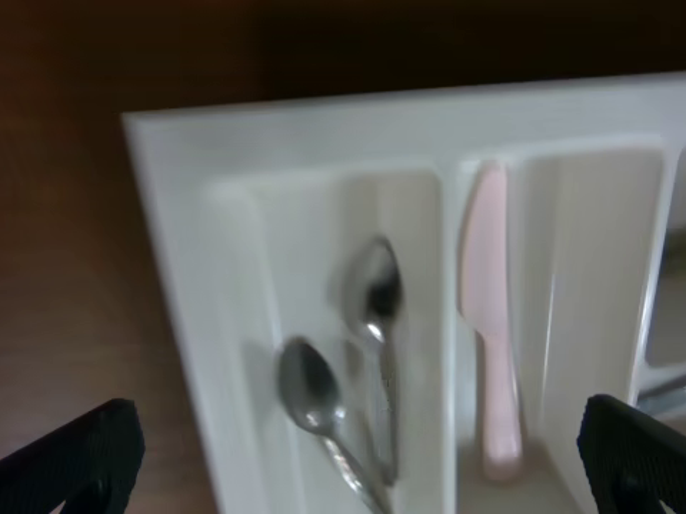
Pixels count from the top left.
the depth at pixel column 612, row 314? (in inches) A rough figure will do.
Approximately 7 inches.
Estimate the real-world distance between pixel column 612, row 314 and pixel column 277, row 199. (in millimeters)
Approximately 146 millimeters.
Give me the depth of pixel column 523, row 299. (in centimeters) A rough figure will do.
Approximately 22 centimeters.
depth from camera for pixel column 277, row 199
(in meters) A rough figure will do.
Approximately 0.19 meters.
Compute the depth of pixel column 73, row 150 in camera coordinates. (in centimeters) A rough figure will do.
Approximately 18 centimeters.
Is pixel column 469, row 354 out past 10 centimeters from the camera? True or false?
True.
